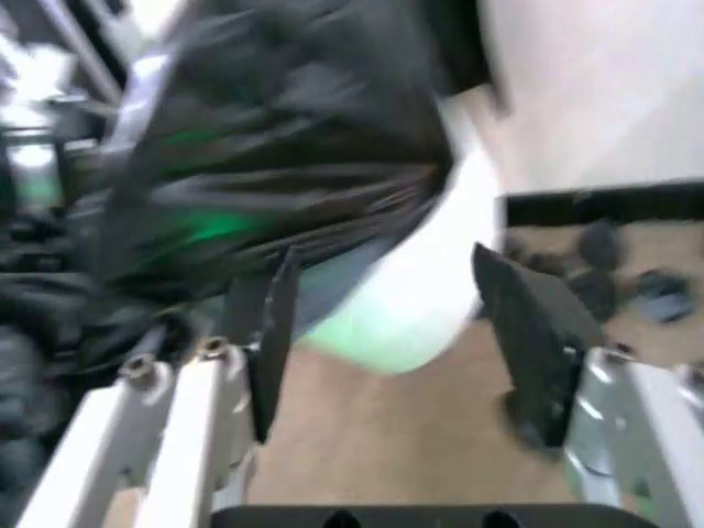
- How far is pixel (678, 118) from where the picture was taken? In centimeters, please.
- About 43 cm from the camera.
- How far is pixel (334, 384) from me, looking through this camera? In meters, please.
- I'd estimate 0.61 m.
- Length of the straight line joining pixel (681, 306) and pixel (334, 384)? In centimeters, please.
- Somewhere around 48 cm.
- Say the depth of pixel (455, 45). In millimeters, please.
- It's roughly 471 mm from the lens.
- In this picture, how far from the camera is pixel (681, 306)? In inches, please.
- The camera is 17 in from pixel (681, 306).
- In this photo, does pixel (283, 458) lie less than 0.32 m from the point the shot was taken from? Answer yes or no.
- no
